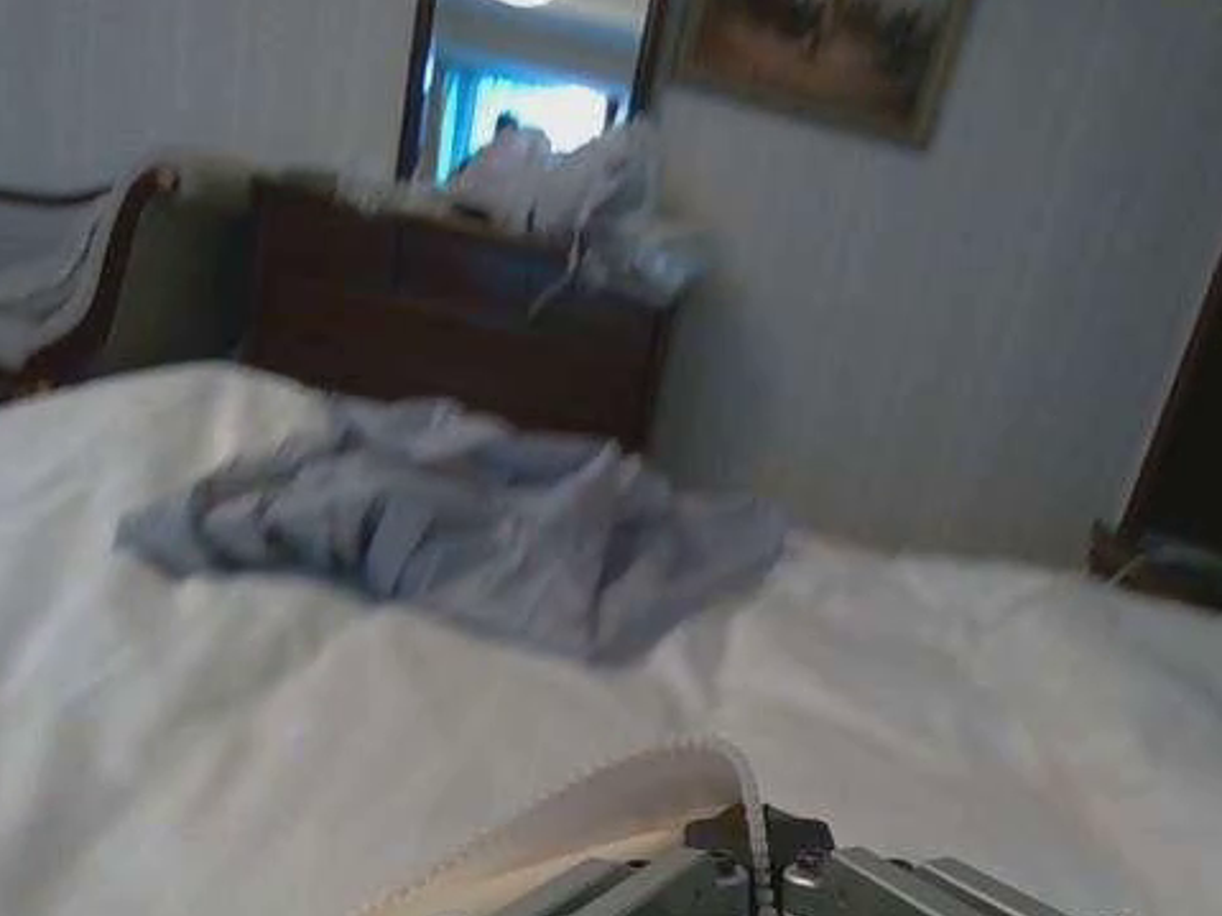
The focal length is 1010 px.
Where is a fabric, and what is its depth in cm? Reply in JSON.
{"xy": [544, 542], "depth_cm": 85.3}
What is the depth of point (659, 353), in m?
2.726
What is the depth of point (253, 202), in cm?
263.7
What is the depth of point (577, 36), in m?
2.873
